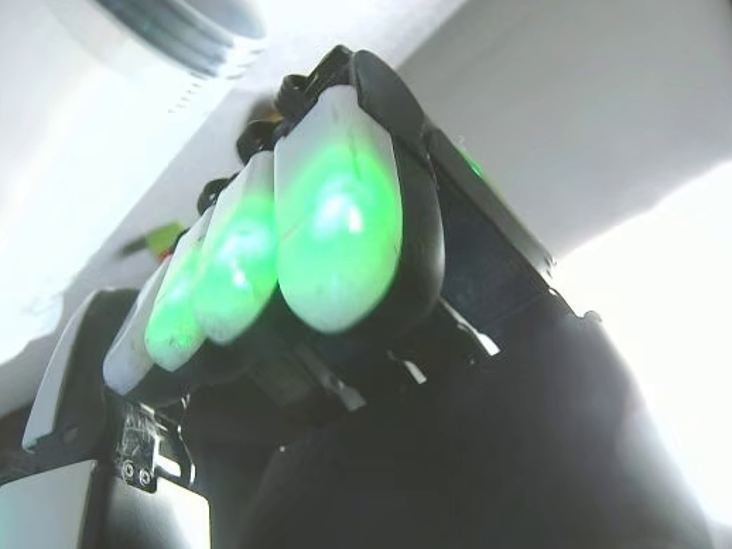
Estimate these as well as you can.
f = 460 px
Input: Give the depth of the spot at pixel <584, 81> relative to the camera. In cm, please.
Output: 49.1 cm
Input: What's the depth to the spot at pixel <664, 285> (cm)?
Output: 56.7 cm
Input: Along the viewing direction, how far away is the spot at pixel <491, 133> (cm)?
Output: 55.4 cm
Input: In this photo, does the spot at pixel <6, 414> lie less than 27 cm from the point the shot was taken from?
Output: no
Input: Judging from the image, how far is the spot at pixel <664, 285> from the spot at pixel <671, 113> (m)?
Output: 0.209 m
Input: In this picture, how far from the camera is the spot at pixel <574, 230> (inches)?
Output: 22.6 in
